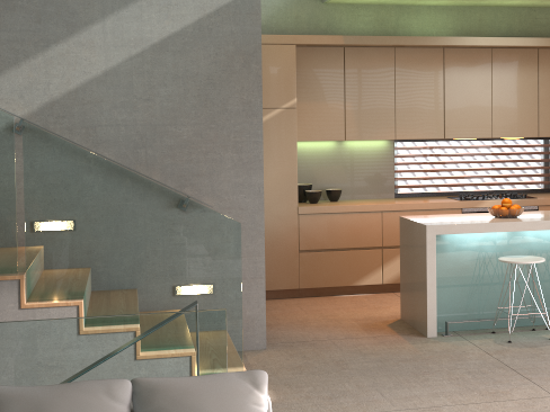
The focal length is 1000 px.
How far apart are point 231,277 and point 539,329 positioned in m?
3.06

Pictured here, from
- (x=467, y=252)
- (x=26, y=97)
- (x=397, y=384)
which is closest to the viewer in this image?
(x=397, y=384)

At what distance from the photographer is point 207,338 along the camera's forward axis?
13.6 ft

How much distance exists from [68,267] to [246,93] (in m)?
2.10

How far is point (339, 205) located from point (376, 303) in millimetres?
1047

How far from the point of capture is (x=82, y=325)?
160 inches

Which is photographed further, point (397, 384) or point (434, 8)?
point (434, 8)

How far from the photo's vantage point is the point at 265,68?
377 inches

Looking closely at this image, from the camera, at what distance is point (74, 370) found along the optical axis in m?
4.08

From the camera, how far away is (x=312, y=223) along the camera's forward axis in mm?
9780

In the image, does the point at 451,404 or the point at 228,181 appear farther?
the point at 228,181

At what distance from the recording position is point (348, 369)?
700 cm

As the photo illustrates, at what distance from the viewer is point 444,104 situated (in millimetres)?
10109

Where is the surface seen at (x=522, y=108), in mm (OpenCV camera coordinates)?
(2596, -1022, 10236)

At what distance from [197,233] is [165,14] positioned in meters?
1.99

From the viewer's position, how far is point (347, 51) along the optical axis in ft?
32.5

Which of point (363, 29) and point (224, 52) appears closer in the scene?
point (224, 52)

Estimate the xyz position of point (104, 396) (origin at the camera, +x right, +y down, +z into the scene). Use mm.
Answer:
(-564, 637, 3463)

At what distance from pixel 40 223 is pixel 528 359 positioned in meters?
3.49

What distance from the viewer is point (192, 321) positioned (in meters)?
4.13

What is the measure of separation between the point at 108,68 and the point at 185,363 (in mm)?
3728

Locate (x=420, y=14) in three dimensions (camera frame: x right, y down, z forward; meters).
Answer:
(1.54, -2.04, 10.39)

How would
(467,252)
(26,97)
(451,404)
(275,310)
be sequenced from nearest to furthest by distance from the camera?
(451,404) → (26,97) → (467,252) → (275,310)
